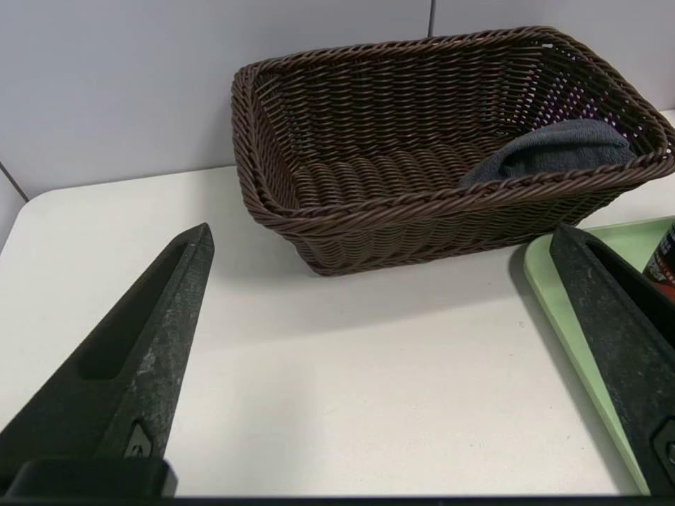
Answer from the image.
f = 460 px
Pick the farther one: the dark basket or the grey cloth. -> The grey cloth is more distant.
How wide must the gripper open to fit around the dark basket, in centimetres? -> About 19.2 centimetres, judging by the image.
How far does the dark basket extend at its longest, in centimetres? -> I make the dark basket about 29.8 centimetres.
